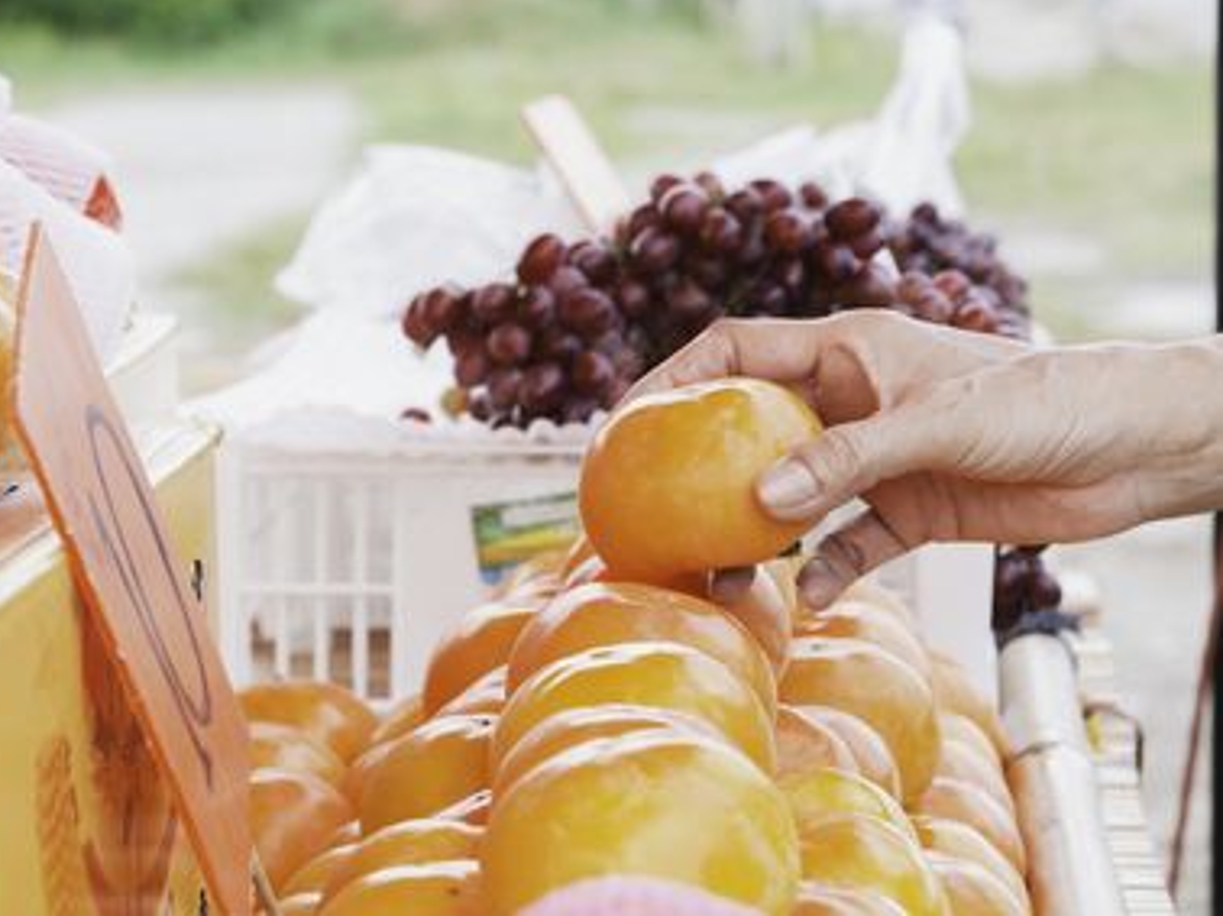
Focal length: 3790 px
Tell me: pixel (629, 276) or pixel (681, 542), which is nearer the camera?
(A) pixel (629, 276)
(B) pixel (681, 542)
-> B
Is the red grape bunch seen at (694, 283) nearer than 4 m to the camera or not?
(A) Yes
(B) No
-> A
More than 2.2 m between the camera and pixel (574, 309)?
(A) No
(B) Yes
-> A
